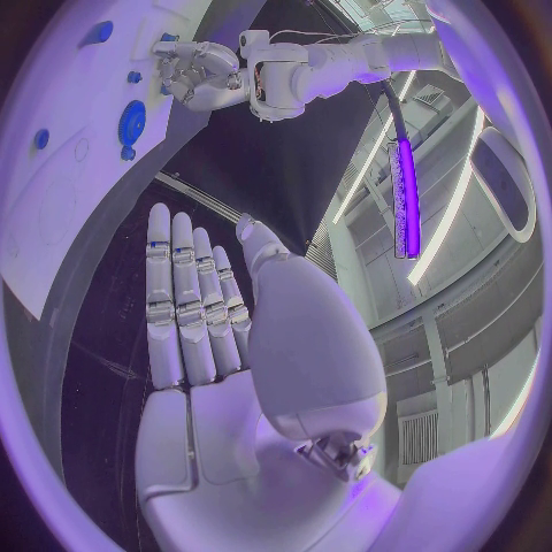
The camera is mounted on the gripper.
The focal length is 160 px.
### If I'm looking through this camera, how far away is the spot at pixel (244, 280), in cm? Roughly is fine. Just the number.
94

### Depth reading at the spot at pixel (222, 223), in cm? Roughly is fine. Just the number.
96

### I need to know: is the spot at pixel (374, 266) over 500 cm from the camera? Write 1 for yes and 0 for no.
0

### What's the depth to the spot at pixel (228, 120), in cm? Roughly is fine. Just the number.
80

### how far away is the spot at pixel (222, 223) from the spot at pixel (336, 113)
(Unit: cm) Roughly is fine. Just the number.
113

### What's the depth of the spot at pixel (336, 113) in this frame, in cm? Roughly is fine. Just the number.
91

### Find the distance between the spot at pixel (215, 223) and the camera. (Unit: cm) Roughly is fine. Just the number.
93

